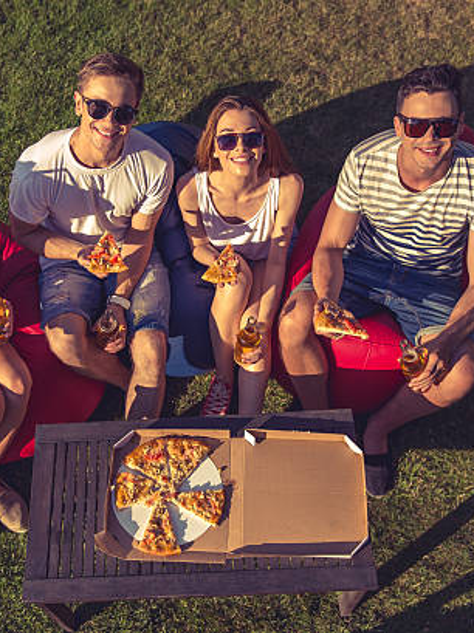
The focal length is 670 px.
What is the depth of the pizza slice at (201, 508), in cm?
324.6
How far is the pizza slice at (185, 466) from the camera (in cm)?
337.3
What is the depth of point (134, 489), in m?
3.311
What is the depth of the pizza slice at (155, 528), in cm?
319.1
